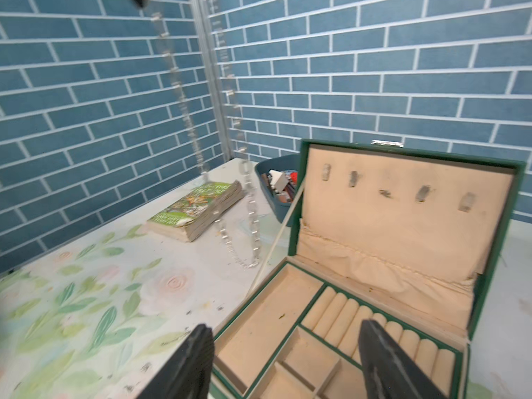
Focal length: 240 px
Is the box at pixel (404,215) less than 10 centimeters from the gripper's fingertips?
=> No.
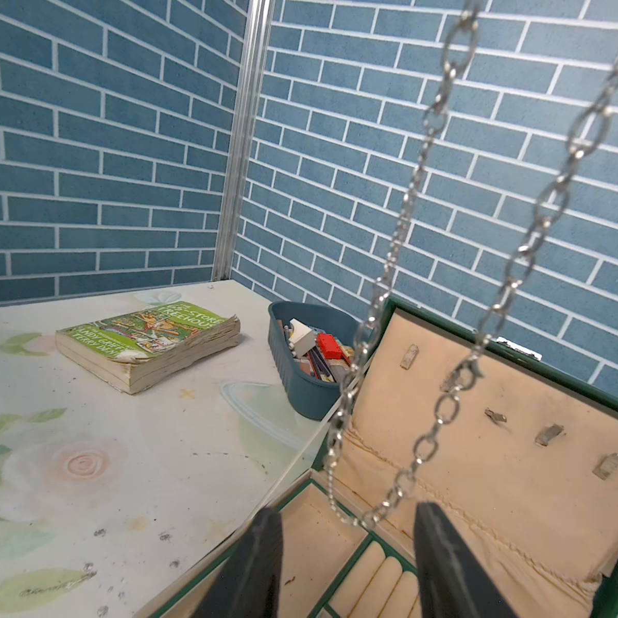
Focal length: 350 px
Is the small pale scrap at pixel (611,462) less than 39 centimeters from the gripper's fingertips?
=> Yes.
